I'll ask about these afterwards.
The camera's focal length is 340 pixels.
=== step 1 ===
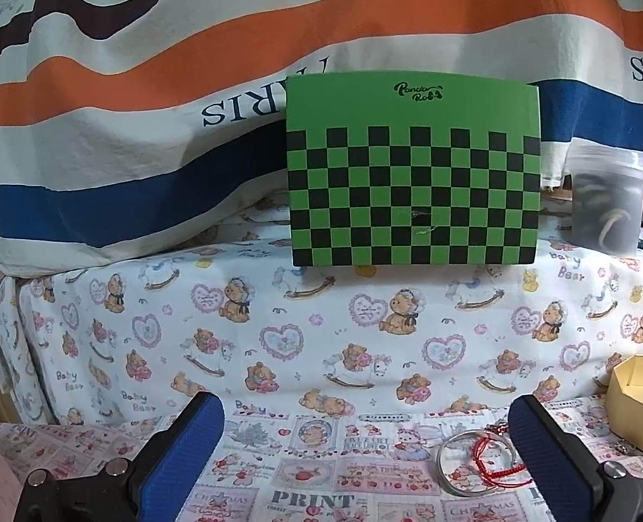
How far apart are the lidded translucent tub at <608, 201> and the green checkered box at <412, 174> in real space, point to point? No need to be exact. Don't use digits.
Two hundred six millimetres
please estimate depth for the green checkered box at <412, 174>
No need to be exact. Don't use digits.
Two hundred four millimetres
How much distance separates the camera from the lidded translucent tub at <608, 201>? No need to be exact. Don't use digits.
Two hundred twenty-three millimetres
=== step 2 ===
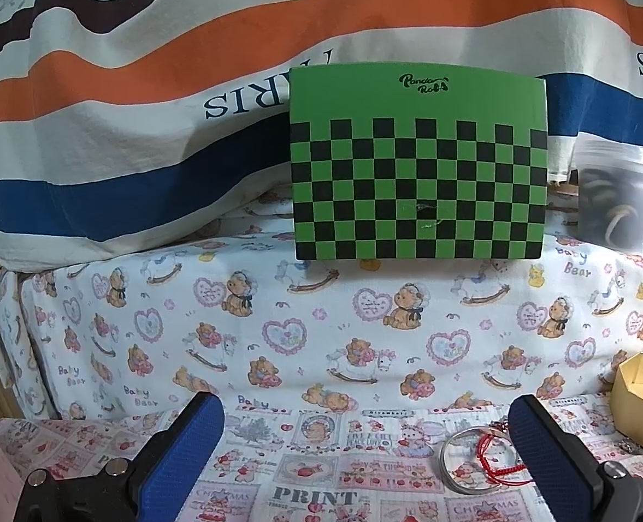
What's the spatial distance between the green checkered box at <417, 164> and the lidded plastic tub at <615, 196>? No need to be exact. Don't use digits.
Two hundred four millimetres
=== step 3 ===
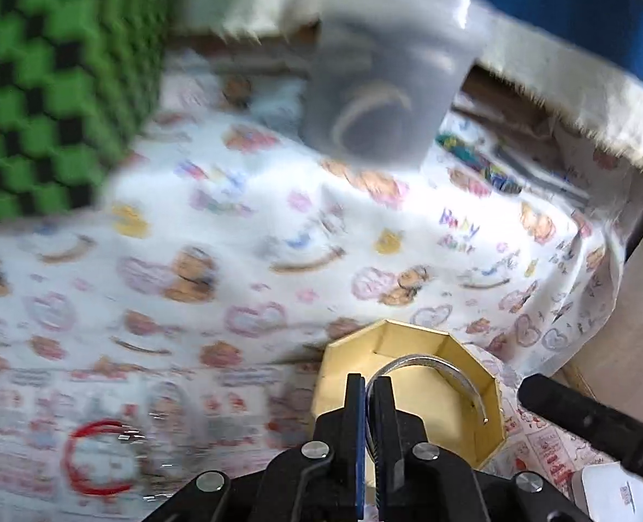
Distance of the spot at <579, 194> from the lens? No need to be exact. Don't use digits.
Two hundred thirty-five millimetres
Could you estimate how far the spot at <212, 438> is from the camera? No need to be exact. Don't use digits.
One hundred seventy-nine millimetres
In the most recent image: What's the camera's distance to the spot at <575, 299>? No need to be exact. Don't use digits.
Two hundred ninety-four millimetres
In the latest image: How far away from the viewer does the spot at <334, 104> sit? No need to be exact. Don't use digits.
One hundred fifty-four millimetres
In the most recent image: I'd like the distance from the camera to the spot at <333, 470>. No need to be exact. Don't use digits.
Seventy-one millimetres
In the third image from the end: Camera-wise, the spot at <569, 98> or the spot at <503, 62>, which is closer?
The spot at <569, 98>
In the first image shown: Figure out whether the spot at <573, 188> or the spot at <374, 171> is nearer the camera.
The spot at <374, 171>
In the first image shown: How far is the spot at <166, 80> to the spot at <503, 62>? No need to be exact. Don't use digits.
Three hundred twenty-eight millimetres
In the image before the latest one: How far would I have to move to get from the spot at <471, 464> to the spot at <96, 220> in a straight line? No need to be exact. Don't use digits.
Three hundred ninety millimetres
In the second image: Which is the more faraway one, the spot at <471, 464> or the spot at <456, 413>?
The spot at <456, 413>
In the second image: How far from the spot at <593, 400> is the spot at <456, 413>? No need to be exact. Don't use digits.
One hundred forty-four millimetres
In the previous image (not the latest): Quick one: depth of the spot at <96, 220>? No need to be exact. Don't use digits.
Two hundred seventy-eight millimetres
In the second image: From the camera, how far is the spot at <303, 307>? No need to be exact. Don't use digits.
Two hundred fifty-six millimetres
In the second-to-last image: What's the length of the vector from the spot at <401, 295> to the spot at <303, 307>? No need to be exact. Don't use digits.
Seventy-six millimetres
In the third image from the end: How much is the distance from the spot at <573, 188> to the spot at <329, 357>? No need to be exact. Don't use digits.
Two hundred eighty-nine millimetres
